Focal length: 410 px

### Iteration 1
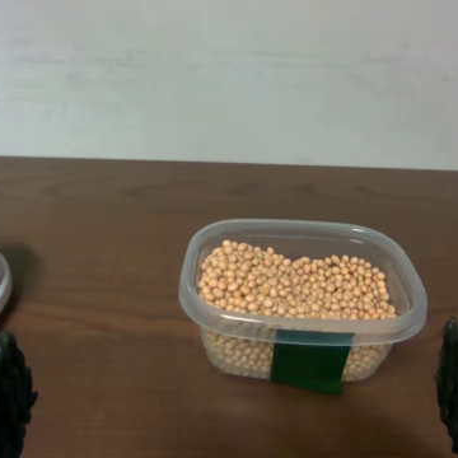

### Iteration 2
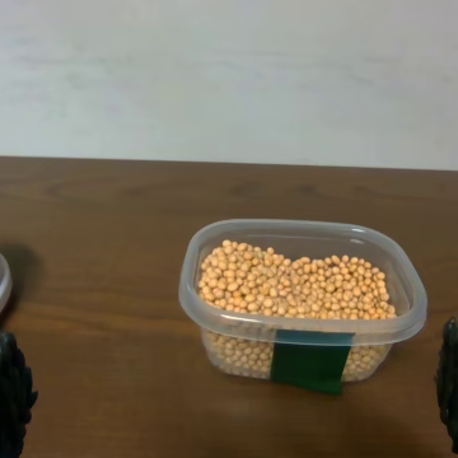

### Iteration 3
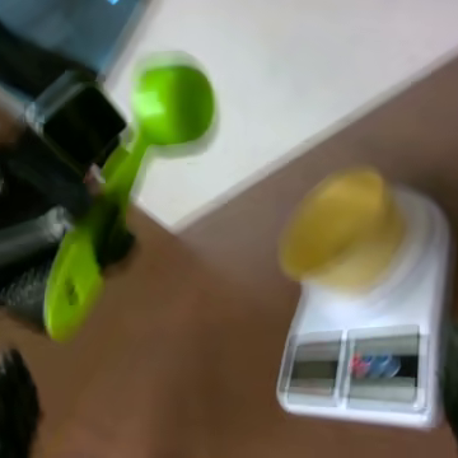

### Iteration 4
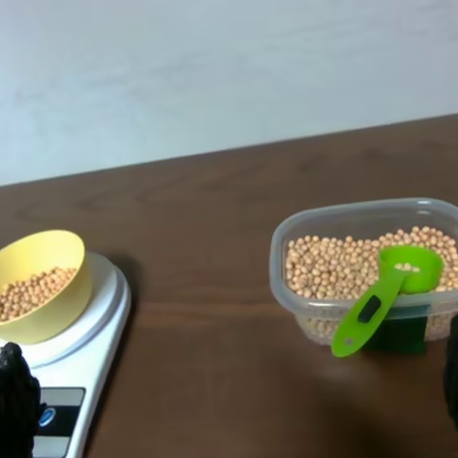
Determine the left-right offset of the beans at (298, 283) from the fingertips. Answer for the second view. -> Right: 5.4 cm.
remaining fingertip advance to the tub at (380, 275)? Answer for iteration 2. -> 19.9 cm.
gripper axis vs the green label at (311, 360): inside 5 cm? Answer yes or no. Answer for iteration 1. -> No.
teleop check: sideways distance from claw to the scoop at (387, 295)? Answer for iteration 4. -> Right: 10.8 cm.
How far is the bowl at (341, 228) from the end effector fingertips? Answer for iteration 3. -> 33.5 cm.
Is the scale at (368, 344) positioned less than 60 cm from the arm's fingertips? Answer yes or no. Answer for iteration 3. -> Yes.
